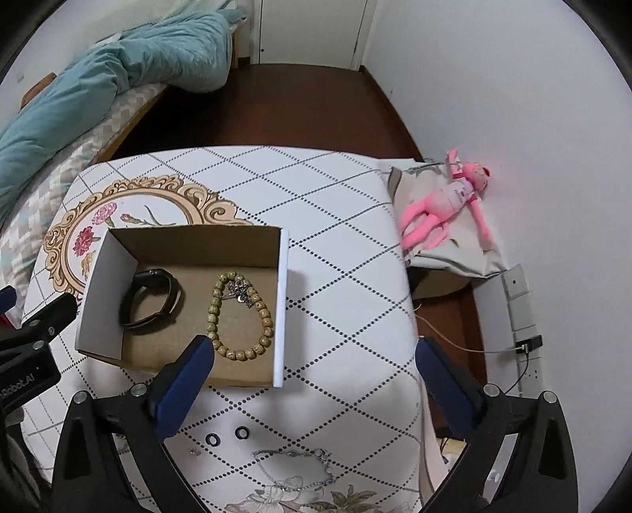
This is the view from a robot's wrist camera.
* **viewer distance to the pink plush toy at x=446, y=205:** 60 cm.
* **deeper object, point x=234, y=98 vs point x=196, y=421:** Point x=234, y=98.
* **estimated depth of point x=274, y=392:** 19 cm.
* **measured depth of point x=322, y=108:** 116 cm.
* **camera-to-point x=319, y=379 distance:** 20 cm.
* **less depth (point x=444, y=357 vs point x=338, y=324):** Point x=444, y=357.
